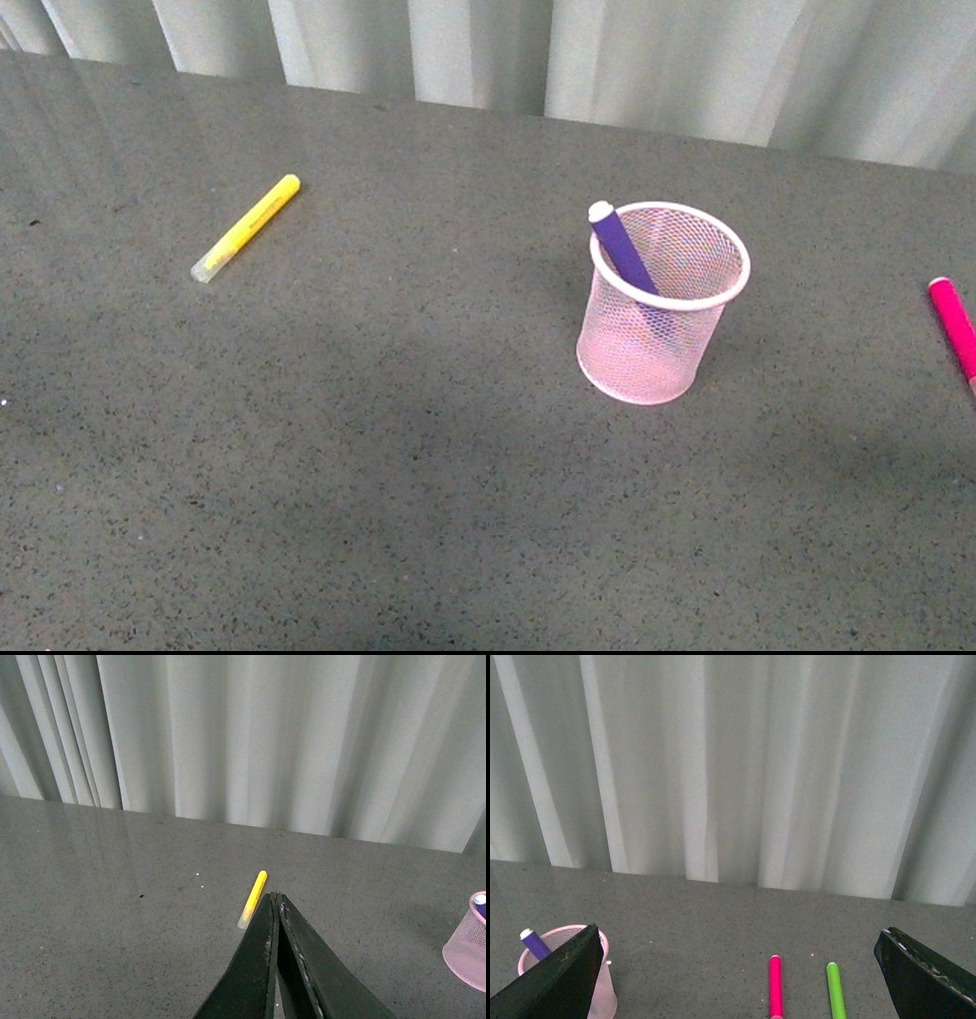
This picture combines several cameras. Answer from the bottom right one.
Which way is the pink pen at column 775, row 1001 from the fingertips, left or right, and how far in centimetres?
7.5 to the right

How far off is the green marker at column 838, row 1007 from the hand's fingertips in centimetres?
35.9

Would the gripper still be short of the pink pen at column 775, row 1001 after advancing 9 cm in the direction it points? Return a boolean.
true

